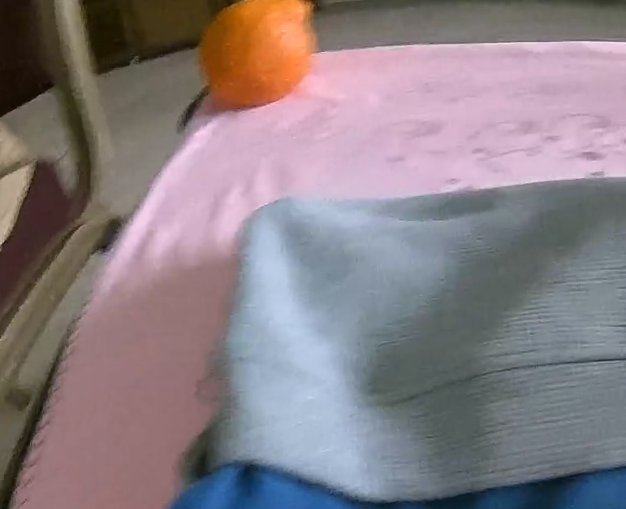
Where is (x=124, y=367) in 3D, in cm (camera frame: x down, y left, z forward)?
(4.9, 9.2, 27.9)

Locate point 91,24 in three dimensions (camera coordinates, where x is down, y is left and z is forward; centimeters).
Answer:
(-94.8, 90.7, 219.6)

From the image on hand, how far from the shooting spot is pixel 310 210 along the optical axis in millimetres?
277

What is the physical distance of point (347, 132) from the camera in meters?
0.429

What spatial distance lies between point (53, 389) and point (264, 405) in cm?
15.4

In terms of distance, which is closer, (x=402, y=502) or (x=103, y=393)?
(x=402, y=502)

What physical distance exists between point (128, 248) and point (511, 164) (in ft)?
0.783

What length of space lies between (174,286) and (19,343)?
0.308 ft

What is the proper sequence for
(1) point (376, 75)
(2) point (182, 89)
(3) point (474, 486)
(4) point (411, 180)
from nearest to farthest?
(3) point (474, 486), (4) point (411, 180), (1) point (376, 75), (2) point (182, 89)

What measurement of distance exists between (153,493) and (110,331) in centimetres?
11.1

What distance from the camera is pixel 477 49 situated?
53.2cm

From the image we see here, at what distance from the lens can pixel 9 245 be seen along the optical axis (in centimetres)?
33.4

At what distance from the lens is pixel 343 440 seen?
177 mm

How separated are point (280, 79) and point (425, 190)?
198 millimetres

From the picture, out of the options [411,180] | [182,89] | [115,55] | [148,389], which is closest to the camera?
[148,389]

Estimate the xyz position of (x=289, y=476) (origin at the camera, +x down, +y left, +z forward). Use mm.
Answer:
(62, 8, 163)

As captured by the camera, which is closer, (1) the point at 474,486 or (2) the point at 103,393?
(1) the point at 474,486

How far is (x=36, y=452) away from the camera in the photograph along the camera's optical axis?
0.249m

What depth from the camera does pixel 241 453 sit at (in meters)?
0.165

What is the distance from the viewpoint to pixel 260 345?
202 mm

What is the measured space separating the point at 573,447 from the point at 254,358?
10.5cm

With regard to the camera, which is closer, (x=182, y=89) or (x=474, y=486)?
(x=474, y=486)

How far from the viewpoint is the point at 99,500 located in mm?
220
